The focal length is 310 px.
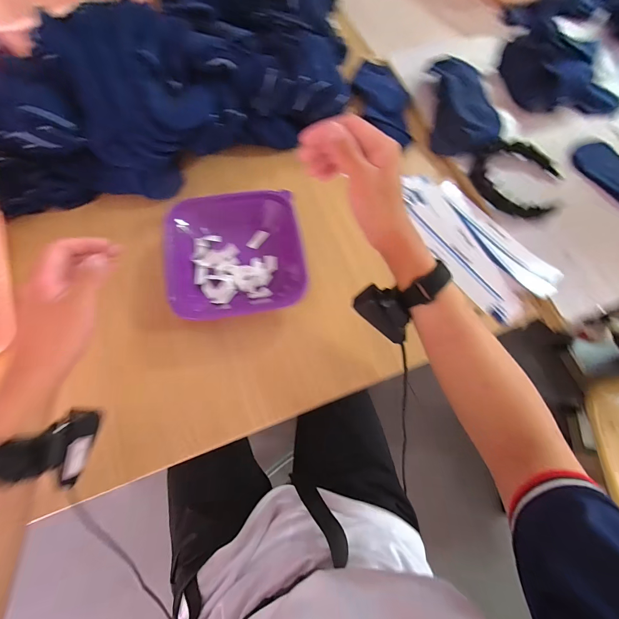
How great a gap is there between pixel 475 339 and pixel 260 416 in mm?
261

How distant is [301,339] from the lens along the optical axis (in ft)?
1.404

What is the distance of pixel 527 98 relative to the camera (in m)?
0.577

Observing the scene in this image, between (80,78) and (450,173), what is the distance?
0.558 metres

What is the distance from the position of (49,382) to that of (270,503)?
388 millimetres

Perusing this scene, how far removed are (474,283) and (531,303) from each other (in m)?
0.085

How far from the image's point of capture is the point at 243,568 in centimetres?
44.3

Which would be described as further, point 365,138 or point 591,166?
point 591,166

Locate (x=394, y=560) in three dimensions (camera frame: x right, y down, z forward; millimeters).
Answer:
(112, 331, 411)

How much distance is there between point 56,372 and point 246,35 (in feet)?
1.680

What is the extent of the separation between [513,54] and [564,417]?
1.106 m

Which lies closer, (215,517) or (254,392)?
(254,392)

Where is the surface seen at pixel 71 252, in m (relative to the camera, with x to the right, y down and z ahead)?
(-0.232, -0.056, 0.304)

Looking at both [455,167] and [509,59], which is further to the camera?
[509,59]

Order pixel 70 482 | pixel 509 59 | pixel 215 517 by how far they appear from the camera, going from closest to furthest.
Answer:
pixel 70 482
pixel 215 517
pixel 509 59

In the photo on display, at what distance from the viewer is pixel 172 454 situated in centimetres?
37.7

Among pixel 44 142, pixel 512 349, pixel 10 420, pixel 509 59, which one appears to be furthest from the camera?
pixel 512 349

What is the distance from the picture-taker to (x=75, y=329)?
291 mm

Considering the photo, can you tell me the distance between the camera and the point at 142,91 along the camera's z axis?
1.361ft

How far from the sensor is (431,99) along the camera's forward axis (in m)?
0.569

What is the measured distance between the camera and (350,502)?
48.7 centimetres

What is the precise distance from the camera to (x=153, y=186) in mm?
449

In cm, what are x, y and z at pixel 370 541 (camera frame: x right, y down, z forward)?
(8.4, 31.9, 42.9)
